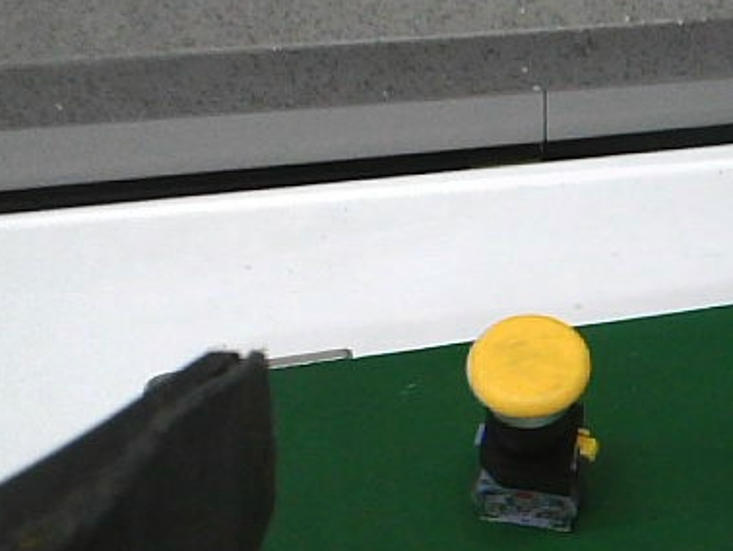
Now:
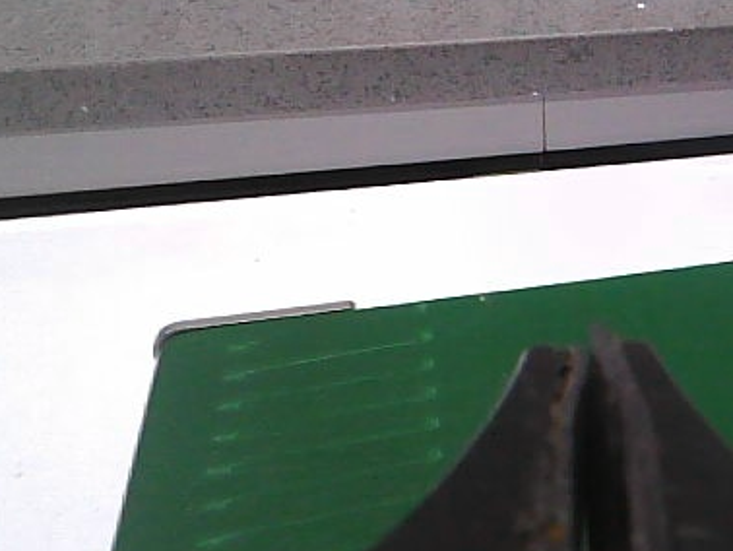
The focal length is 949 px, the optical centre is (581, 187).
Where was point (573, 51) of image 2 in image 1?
[576, 45]
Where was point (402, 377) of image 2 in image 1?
[402, 444]
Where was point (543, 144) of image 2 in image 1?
[545, 134]
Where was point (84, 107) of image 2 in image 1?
[59, 105]
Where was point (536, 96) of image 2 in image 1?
[537, 89]
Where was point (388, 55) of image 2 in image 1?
[380, 51]
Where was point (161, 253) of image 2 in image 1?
[148, 257]
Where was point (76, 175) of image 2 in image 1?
[55, 169]
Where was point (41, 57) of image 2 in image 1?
[9, 53]
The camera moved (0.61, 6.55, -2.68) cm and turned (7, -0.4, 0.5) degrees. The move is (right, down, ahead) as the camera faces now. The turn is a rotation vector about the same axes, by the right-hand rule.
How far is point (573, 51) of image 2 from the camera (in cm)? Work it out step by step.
Same point in image 1: (576, 45)
Lens distortion: small
Without the rotation = (576, 45) rotated by (-7, 0.4, -0.5) degrees = (582, 162)
Shift in y = 162 − 51 = 111 px
Pixels from centre = 162 − 187 = -25 px
Depth = (focal length × move down − pixels from centre × move ahead) ÷ shift = (949 × 6.55 − (-25) × (-2.68)) ÷ 111 = (6215.95 − 67) ÷ 111 = 6148.95 ÷ 111 = 55.4 cm
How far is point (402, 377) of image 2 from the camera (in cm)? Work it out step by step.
Same point in image 1: (402, 444)
Lens distortion: small
Without the rotation = (402, 444) rotated by (-7, 0.4, -0.5) degrees = (404, 575)
Shift in y = 575 − 377 = 198 px
Pixels from centre = 575 − 187 = 388 px
Depth = (focal length × move down − pixels from centre × move ahead) ÷ shift = (949 × 6.55 − 388 × (-2.68)) ÷ 198 = (6215.95 − (-1039.84)) ÷ 198 = 7255.79 ÷ 198 = 36.6 cm
